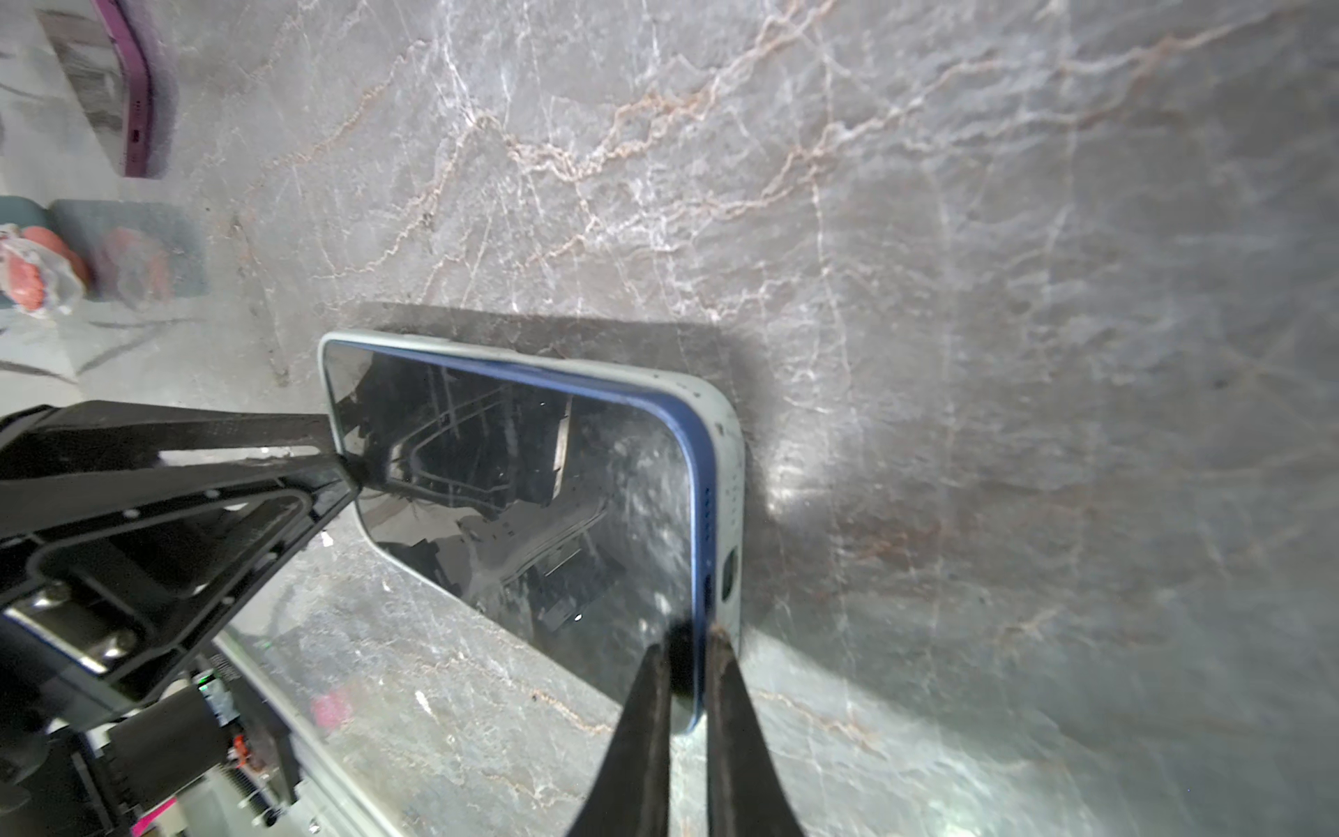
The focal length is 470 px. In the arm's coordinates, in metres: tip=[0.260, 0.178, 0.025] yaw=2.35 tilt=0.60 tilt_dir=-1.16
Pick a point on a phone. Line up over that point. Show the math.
Phone: pixel (551, 478)
Spot straight below the gripper: (682, 671)
Error right in the image ≈ -0.033 m
Error up in the image ≈ 0.032 m
Image right, in the arm's axes = (cos(yaw), sin(yaw)) = (cos(2.35), sin(2.35)) = (-0.703, 0.711)
Image up, in the arm's axes = (-sin(yaw), cos(yaw)) = (-0.711, -0.703)
Move = error right · image right + error up · image up = -0.033 · (-0.703, 0.711) + 0.032 · (-0.711, -0.703) = (0.000, -0.046) m
Target = tip + move = (0.260, 0.178) + (0.000, -0.046) = (0.260, 0.132) m
Distance to move = √(0.000² + (-0.046)²) = 0.046 m
Lined up already (within 0.02 m)? 0.046 ≥ 0.02, so no
